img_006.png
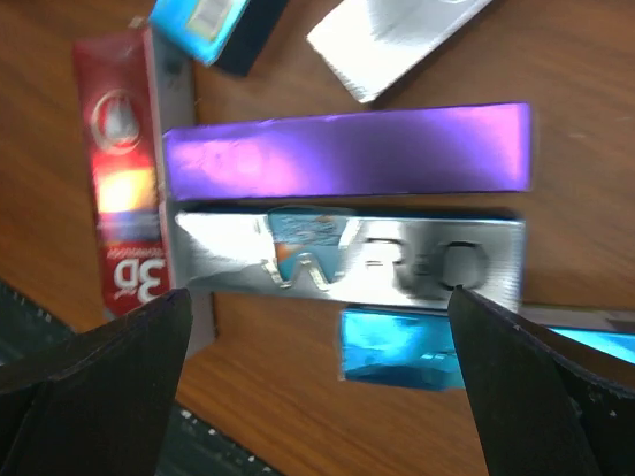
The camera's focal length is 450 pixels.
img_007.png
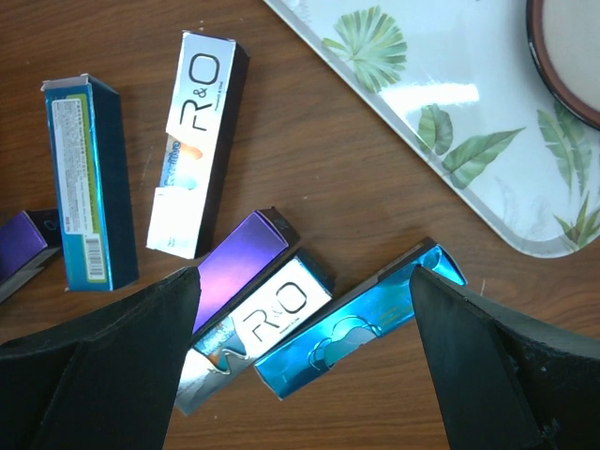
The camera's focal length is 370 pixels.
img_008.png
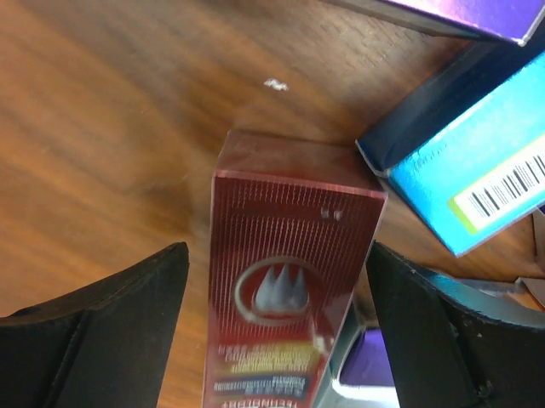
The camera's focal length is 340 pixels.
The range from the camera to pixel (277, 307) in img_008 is 5.1 in.
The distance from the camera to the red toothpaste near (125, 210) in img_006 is 10.7 in.
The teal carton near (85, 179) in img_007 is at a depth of 12.9 in.
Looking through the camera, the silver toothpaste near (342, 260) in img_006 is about 9.5 in away.
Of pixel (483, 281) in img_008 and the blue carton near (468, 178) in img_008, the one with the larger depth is pixel (483, 281) in img_008.
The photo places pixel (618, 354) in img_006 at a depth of 8.0 in.
